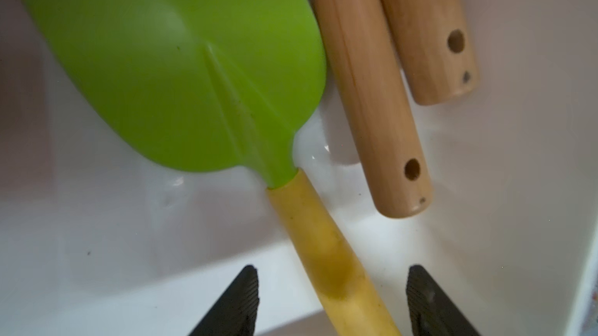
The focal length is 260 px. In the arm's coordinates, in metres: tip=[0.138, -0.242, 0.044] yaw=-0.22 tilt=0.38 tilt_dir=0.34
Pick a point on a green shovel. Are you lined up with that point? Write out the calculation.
Green shovel: pixel (168, 39)
Where the gripper would land: (326, 269)
Error right in the picture ≈ -0.045 m
Error up in the picture ≈ 0.080 m
Picture right, in the arm's axes = (cos(yaw), sin(yaw)) = (cos(-0.22), sin(-0.22)) = (0.976, -0.218)
Picture up, in the arm's axes = (-sin(yaw), cos(yaw)) = (0.218, 0.976)
Move = error right * picture right + error up * picture up = -0.045 * (0.976, -0.218) + 0.080 * (0.218, 0.976) = (-0.026, 0.088) m
New position = tip + move = (0.138, -0.242) + (-0.026, 0.088) = (0.112, -0.154) m
Distance to move = sqrt((-0.026)^2 + 0.088^2) = 0.092 m
Lined up (within 0.02 m)? 0.092 >= 0.02, so no
